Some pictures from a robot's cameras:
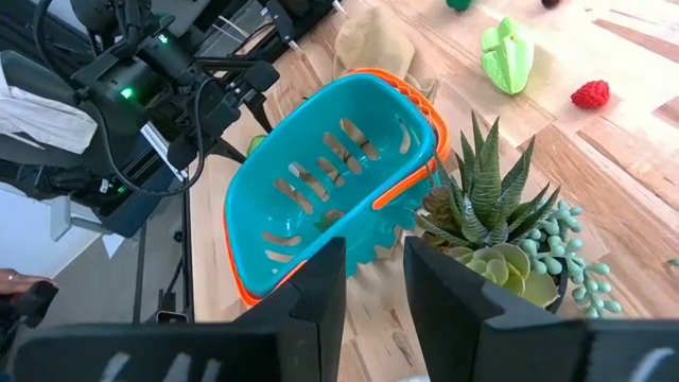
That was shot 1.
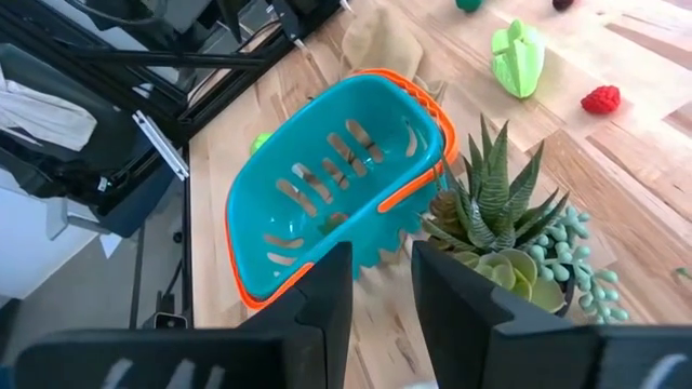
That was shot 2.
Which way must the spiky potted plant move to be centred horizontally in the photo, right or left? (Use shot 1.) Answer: left
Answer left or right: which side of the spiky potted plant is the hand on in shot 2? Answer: left
